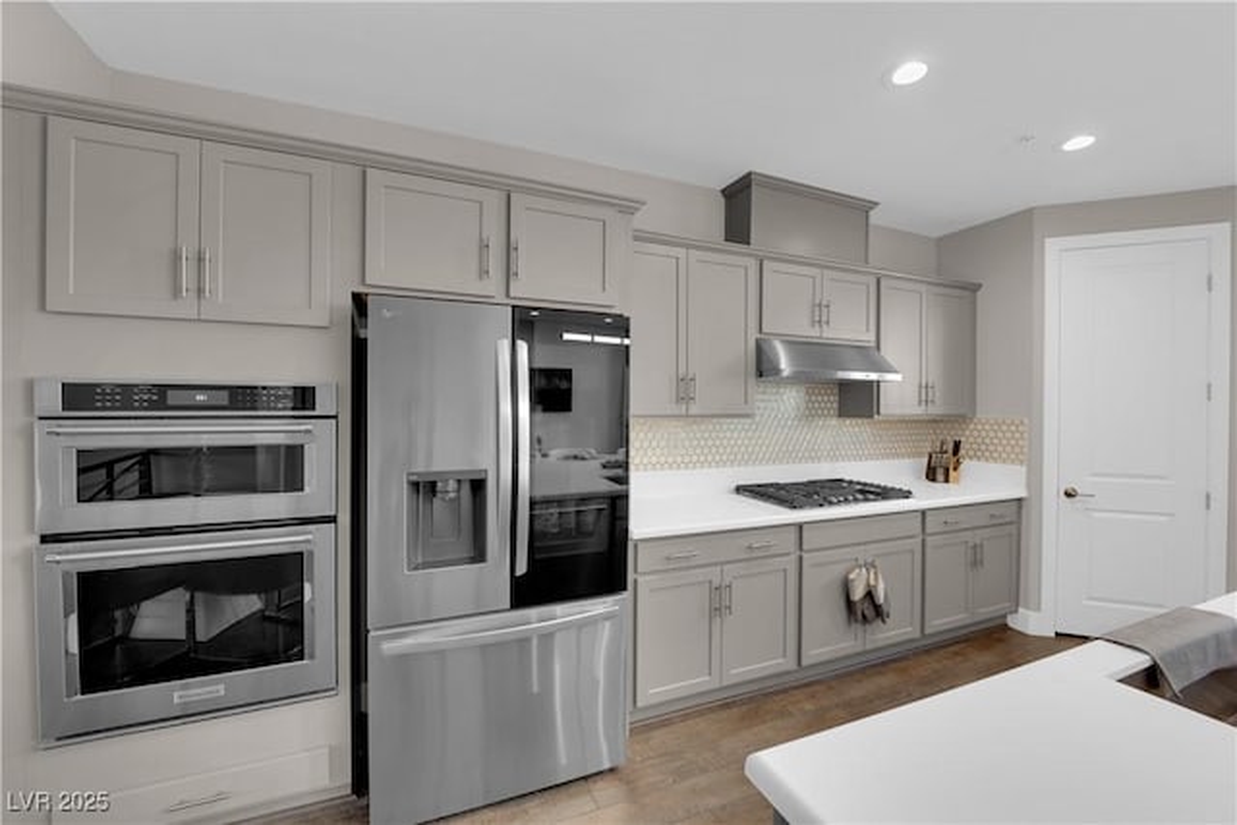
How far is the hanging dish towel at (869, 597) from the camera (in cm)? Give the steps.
Endpoints: (867, 561), (867, 625)
Actual span ≈ 33.1 cm
Span in pixels = 625 − 561 = 64 px
Focal length ≈ 550 px
Depth = focal length × actual span ÷ span in pixels = 550 × 33.1 ÷ 64 = 284.5 cm
